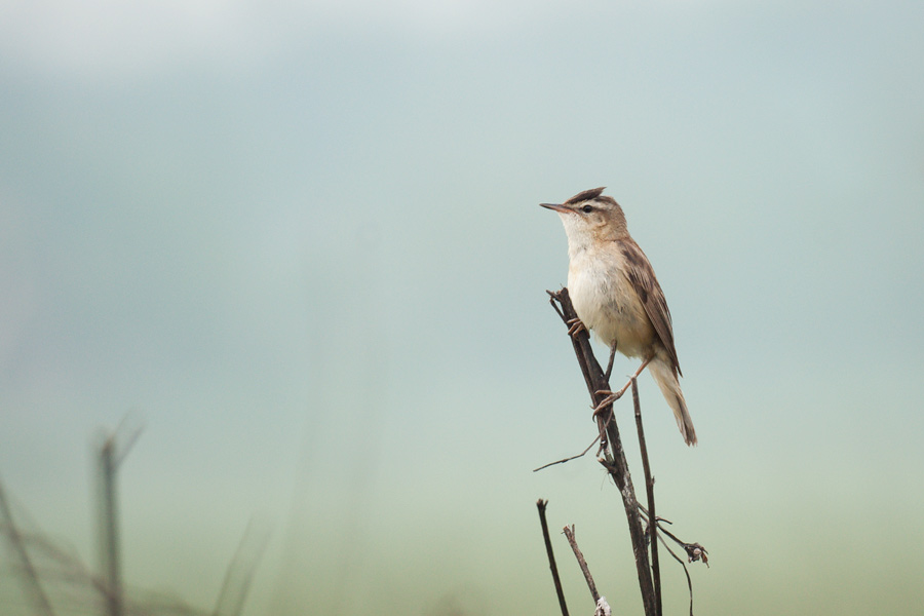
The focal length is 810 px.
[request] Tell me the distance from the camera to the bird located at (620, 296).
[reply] Relative to the camera, the bird located at (620, 296) sits at a depth of 32.4 cm.
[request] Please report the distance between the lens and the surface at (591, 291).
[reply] Looking through the camera, the surface at (591, 291) is about 32.5 cm away.
